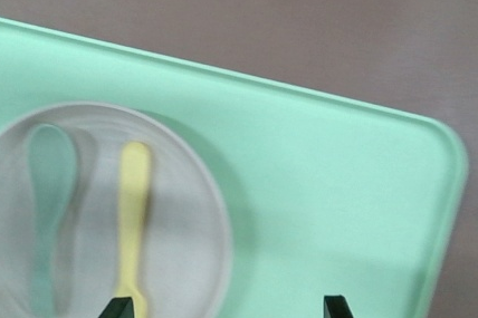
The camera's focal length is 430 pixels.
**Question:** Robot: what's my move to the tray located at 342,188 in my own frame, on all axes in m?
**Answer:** Right by 0.07 metres, up by 0.02 metres, forward by 0.15 metres.

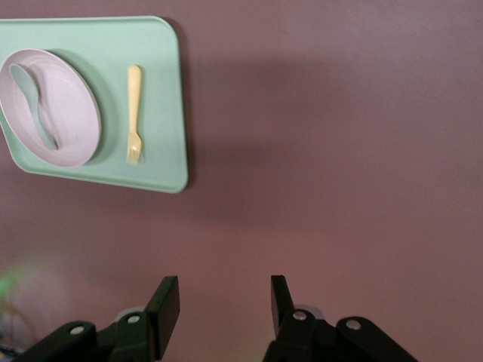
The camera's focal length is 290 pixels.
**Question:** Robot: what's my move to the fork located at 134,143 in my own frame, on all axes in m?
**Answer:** Left by 0.17 metres, up by 0.09 metres, forward by 0.33 metres.

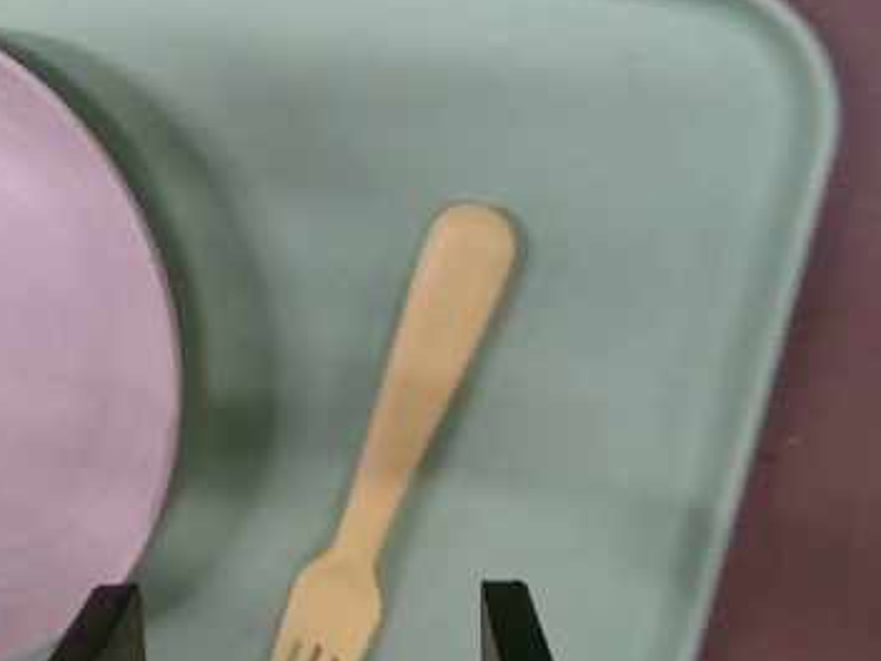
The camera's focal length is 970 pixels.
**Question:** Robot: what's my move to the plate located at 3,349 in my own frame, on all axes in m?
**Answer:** Left by 0.10 metres, up by 0.02 metres, forward by 0.14 metres.

